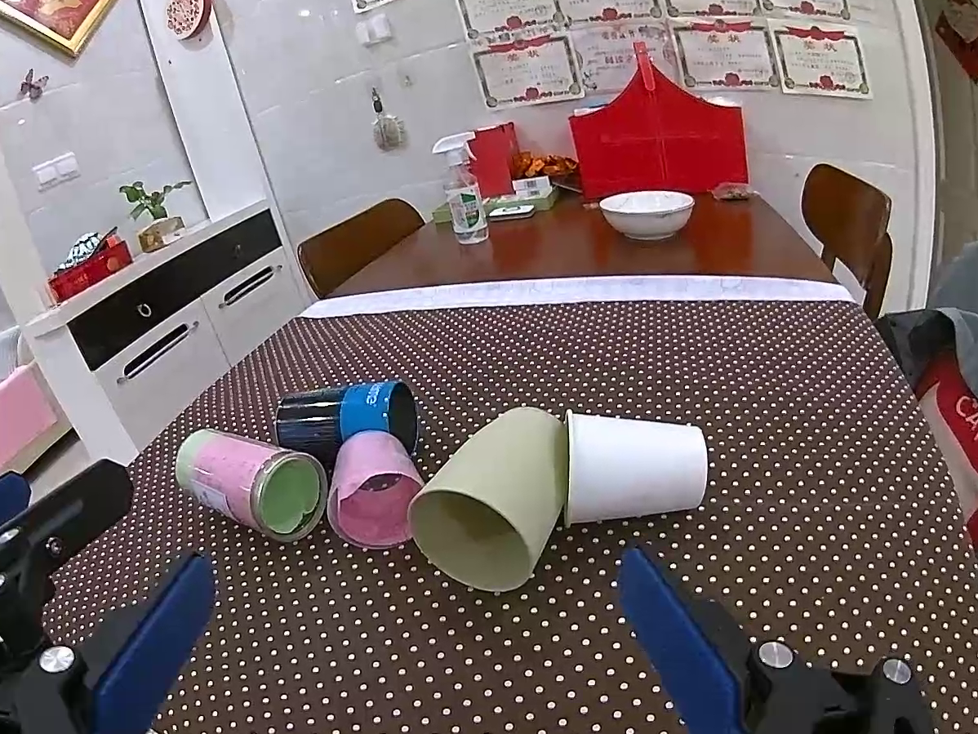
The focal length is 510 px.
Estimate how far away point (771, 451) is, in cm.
30.6
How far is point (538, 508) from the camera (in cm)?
26.4
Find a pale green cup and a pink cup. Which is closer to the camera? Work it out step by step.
Pale green cup: pixel (505, 493), depth ~ 25.8 cm
Pink cup: pixel (374, 482), depth ~ 35.0 cm
Comparison: 25.8 < 35.0
Closer: pale green cup
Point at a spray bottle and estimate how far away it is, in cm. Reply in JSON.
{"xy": [460, 184], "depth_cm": 89.7}
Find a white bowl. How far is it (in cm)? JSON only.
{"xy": [646, 213], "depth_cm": 69.3}
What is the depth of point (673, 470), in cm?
26.9
